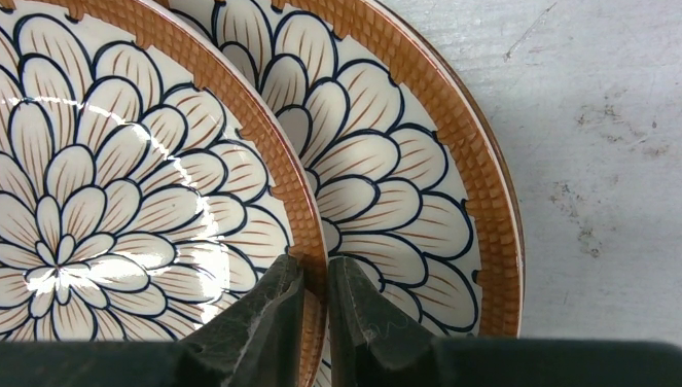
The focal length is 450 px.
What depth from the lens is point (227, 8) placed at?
5.53 inches

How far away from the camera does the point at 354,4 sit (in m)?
0.123

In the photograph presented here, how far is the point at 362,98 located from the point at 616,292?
0.372 ft

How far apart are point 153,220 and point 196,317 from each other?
4.1 centimetres

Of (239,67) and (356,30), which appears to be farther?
(239,67)

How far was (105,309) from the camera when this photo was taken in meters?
0.171

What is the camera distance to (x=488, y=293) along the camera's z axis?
0.420ft

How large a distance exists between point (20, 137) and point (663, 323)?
0.778ft

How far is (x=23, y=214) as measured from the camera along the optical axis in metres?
0.162

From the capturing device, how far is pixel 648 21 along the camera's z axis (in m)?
0.144

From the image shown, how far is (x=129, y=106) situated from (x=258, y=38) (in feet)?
0.169

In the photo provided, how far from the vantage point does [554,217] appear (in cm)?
16.1

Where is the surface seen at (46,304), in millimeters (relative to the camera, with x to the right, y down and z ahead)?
(-116, 44, 169)

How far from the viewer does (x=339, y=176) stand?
0.492 ft

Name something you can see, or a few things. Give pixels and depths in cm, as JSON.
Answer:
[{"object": "top plate", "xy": [68, 201], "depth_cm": 16.2}]

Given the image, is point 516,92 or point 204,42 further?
point 516,92

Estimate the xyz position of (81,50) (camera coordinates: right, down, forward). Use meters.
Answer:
(-0.085, -0.046, 0.143)
